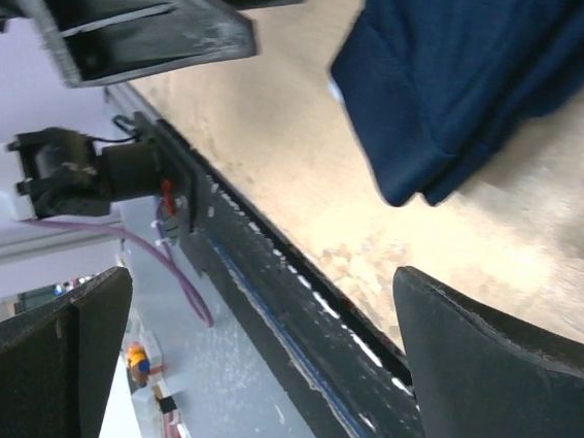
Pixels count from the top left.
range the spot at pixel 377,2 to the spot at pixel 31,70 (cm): 65.1
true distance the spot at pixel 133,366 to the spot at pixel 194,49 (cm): 72.0
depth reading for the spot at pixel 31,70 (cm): 64.8
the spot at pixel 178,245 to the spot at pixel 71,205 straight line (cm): 13.7
